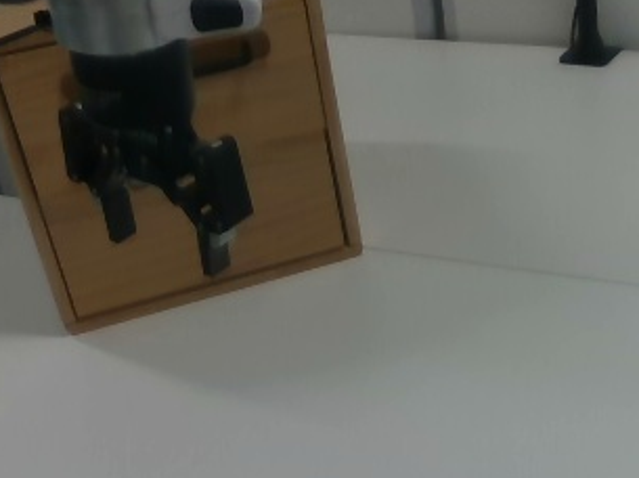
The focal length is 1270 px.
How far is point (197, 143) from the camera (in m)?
0.83
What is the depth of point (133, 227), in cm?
93.6
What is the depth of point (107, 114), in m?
0.81
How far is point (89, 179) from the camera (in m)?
0.91
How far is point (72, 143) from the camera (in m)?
0.89
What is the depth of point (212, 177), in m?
0.82
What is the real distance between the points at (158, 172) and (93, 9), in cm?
12.3
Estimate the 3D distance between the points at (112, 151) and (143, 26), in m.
0.11
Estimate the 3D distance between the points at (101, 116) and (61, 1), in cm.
7.9
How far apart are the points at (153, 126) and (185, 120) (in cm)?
2.3
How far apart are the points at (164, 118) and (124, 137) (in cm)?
5.1
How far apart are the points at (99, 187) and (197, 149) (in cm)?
10.9
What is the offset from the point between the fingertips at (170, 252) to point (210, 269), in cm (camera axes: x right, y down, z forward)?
3.4, 1.3, -3.5
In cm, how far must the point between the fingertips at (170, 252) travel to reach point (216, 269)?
5.3
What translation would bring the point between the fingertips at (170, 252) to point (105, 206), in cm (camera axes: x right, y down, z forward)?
-4.6, -3.3, -0.3
